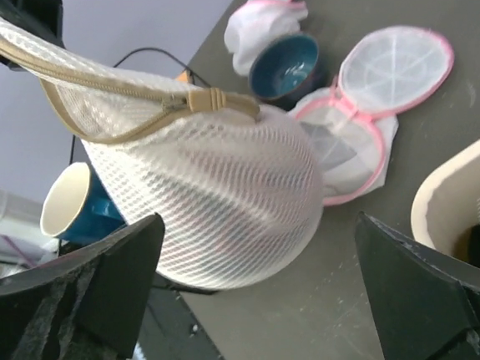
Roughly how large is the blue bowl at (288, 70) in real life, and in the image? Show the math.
Physical size ≈ 13.2 cm
Edges: (255, 94), (318, 49)
Size in pixels = √((318 - 255)² + (94 - 49)²) = 77 px
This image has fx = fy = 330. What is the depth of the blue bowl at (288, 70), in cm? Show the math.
Depth = focal length × physical size / size in pixels = 330 × 13.2 / 77 = 56.6 cm
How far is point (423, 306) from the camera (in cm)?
8.8
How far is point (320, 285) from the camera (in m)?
0.44
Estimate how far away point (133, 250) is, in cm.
11.7
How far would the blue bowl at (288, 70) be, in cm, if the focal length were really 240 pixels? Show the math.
Depth = focal length × physical size / size in pixels = 240 × 13.2 / 77 = 41.1 cm
